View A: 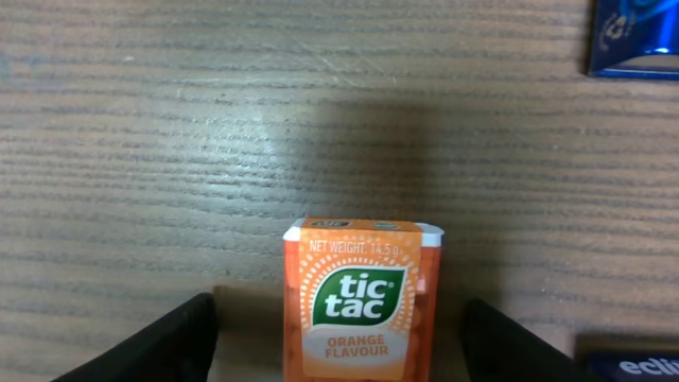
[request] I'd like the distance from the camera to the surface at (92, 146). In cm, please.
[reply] It's 9.6 cm away.
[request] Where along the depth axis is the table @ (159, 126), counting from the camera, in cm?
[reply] The camera is 9.6 cm from the table @ (159, 126).
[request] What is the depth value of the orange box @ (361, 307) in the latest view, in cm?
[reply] I'd estimate 8.1 cm.
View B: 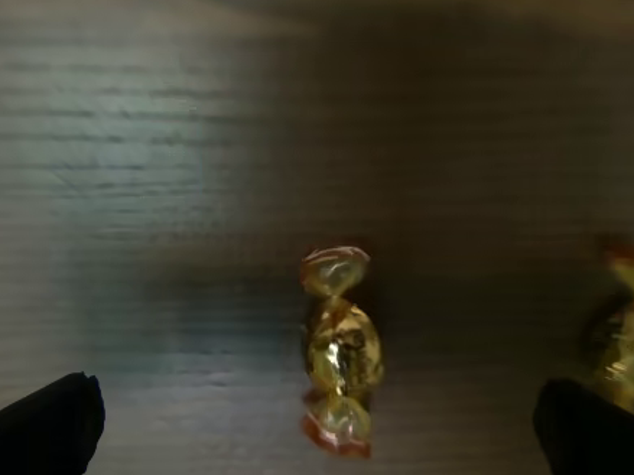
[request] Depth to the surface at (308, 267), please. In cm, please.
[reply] Depth: 12.1 cm.
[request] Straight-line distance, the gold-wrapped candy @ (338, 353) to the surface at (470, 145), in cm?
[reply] 6.2 cm or so.
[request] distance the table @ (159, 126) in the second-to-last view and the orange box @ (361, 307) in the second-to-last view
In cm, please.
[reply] Somewhere around 7.3 cm.
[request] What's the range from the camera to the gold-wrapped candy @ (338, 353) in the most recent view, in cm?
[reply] That's 11.6 cm.
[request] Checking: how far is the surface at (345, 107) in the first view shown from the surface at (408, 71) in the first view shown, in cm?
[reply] Close to 2.0 cm.
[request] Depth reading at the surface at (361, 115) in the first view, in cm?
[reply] 9.5 cm.
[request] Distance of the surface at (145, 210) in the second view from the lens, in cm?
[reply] It's 11.7 cm away.
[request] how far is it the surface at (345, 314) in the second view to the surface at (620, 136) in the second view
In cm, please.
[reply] Best guess: 8.5 cm.
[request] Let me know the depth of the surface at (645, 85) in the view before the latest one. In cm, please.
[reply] About 9.4 cm from the camera.
